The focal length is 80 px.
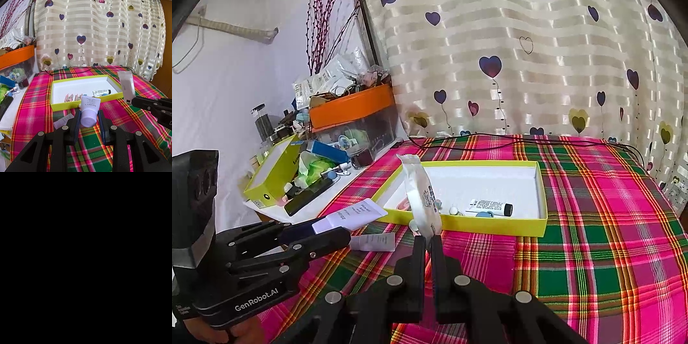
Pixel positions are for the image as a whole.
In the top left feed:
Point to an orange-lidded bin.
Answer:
[15,56]

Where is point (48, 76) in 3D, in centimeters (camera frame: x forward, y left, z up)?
(47.1, 23.5, 5.9)

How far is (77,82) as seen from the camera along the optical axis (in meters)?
0.391

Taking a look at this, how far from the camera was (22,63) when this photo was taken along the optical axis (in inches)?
14.16

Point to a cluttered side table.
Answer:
(17, 97)

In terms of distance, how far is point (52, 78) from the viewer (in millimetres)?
449

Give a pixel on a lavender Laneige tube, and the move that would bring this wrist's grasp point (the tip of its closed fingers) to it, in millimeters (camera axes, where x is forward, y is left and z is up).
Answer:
(89,109), offset (-15, 2, 8)

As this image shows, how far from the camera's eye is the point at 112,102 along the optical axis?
297 millimetres

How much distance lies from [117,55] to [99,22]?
33.3 centimetres

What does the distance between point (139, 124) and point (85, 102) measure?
21.5 centimetres

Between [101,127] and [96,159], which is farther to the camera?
[96,159]

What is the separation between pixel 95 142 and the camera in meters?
0.169

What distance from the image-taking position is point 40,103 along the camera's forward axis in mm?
280

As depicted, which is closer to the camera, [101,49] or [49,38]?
[49,38]

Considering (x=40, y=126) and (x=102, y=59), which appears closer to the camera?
(x=40, y=126)

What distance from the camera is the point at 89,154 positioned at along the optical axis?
143 mm

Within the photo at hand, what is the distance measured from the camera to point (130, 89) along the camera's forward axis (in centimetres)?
13.6

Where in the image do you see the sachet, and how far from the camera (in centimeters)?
(127, 86), 13.8 centimeters

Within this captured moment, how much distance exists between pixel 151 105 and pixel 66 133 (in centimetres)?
13.2

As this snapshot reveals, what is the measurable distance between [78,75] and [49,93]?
0.690 feet

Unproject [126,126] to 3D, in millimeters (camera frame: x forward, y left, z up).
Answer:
(204, -123, -121)
